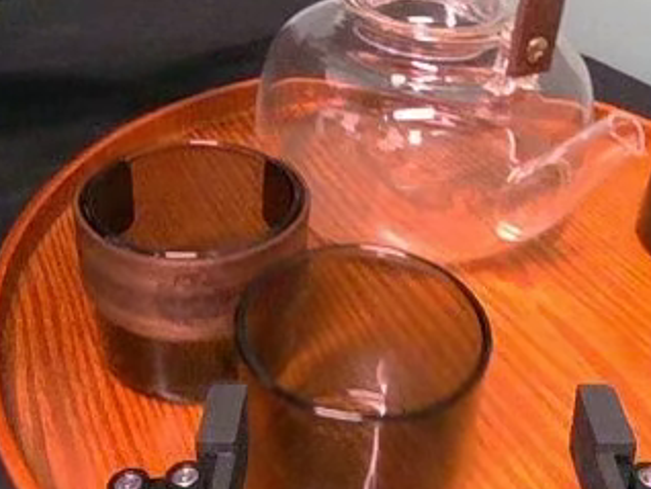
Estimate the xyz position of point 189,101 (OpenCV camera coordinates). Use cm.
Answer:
(-6.8, -7.3, 40.8)

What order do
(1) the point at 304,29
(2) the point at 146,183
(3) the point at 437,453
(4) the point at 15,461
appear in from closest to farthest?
(3) the point at 437,453, (4) the point at 15,461, (2) the point at 146,183, (1) the point at 304,29

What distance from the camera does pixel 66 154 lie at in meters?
0.400

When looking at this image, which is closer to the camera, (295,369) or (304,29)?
(295,369)

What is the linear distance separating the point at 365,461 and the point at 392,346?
2.53 inches

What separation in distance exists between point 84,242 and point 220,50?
29.4 centimetres

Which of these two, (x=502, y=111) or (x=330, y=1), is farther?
(x=330, y=1)

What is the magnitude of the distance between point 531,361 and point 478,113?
3.60 inches

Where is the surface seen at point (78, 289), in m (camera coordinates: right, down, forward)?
(-0.091, 0.016, 0.310)

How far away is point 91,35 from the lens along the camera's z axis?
523mm

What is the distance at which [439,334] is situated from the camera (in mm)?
233

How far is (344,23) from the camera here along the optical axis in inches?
12.48

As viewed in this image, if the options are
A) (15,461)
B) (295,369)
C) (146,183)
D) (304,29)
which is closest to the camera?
(15,461)

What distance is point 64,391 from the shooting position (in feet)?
0.882

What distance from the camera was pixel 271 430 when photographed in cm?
19.6

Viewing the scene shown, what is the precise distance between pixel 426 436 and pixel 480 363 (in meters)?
0.023

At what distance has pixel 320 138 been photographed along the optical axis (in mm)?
310

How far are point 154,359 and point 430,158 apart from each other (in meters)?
0.120

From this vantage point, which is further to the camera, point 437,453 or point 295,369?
point 295,369

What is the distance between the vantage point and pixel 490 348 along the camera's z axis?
0.203 m

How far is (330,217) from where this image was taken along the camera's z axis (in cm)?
31.9

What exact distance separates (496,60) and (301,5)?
324 mm

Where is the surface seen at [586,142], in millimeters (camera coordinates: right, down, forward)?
(89, -35, 269)
